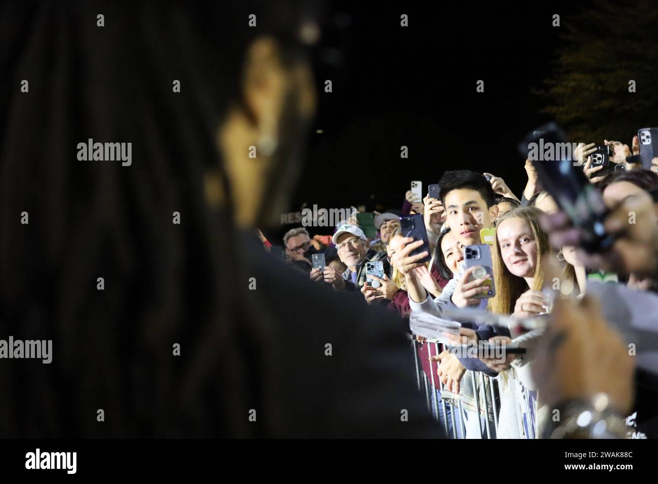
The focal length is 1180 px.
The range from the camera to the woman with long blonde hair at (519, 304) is 12 feet.
